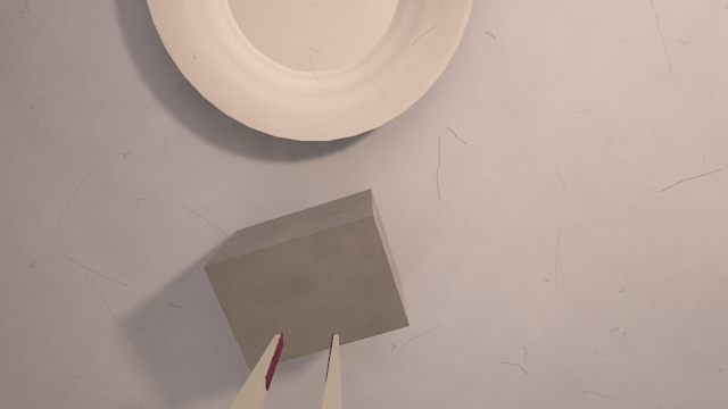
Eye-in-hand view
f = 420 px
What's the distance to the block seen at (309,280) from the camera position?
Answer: 19.7 cm from the camera.
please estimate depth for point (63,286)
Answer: It's 25.7 cm away.
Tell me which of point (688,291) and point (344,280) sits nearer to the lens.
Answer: Point (344,280) is closer.
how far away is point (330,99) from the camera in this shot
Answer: About 21.8 cm from the camera.
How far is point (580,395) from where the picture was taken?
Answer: It's about 27.7 cm away.
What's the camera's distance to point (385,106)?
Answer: It's about 21.4 cm away.
